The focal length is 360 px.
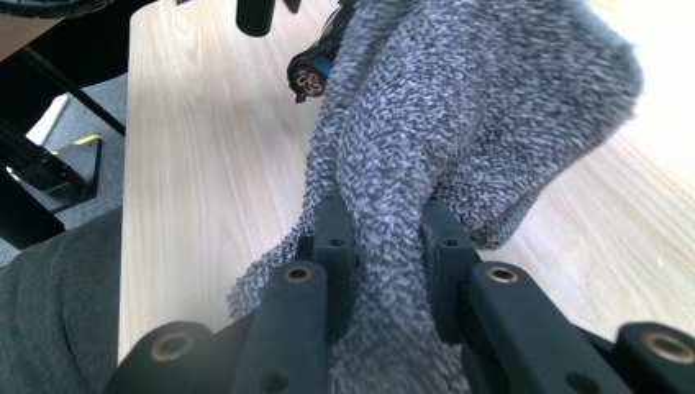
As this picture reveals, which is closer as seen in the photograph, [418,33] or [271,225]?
[418,33]

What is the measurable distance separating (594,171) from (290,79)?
186 mm

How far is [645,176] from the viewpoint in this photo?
0.650ft

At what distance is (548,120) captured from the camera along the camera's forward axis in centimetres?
9.9

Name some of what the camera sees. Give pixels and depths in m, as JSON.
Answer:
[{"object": "grey fluffy cloth", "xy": [466, 99], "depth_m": 0.093}, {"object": "car", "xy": [317, 69], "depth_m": 0.197}]

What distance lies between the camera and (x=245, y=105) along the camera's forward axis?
11.80 inches

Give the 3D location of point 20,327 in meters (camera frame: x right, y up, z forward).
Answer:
(-0.254, -0.102, 0.276)

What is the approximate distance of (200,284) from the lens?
0.703 ft

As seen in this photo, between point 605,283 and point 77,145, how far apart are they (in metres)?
1.725

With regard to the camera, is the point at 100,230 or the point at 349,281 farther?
the point at 100,230

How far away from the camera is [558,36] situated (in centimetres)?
9.3

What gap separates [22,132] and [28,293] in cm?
123.3

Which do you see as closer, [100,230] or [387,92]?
[387,92]

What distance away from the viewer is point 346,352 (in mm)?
83

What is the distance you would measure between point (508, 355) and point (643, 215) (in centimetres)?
19.0

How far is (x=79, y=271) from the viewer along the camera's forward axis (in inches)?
11.59

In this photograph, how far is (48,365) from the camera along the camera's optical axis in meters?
0.263

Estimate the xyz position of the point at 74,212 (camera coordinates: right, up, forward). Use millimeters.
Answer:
(-942, -56, 1223)
